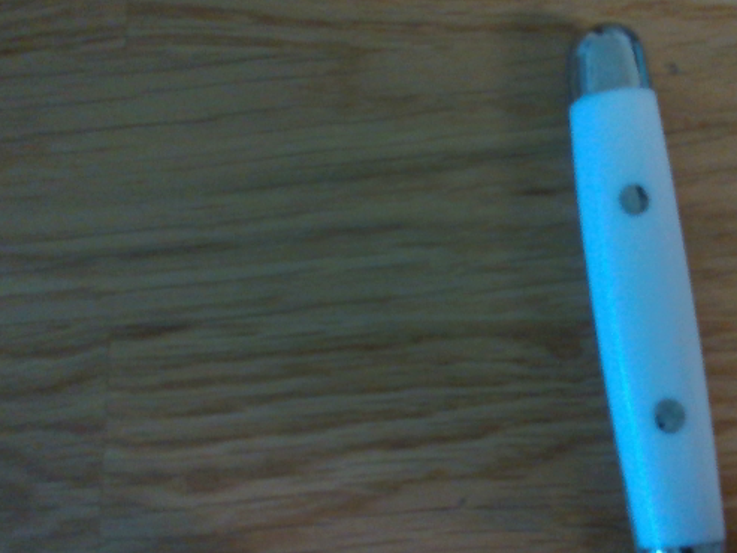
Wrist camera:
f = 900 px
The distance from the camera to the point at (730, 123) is 16 cm.
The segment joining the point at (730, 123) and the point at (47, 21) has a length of 13 cm.
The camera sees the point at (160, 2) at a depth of 17 cm.
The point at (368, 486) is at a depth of 15 cm.
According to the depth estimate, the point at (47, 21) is 17 cm from the camera.
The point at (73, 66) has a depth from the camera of 17 cm.
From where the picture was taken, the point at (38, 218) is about 16 cm away.
